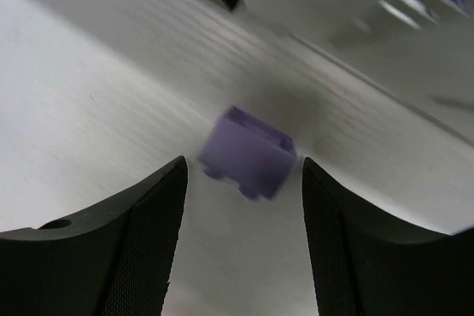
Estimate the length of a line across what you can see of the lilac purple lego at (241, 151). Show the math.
True size ≈ 3.1 cm
Endpoints: (210, 134), (287, 177)
Size in pixels = √((287 − 210)² + (177 − 134)²) = 88 px
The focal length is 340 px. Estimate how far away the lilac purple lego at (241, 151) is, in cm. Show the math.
Distance from the camera = focal length × true size ÷ size in pixels = 340 × 3.1 ÷ 88 = 12.0 cm
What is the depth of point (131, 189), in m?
0.106
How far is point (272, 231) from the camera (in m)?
0.157
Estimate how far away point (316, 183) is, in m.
0.116
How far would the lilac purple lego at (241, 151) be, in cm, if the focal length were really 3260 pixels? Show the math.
Distance from the camera = focal length × true size ÷ size in pixels = 3260 × 3.1 ÷ 88 = 114.8 cm
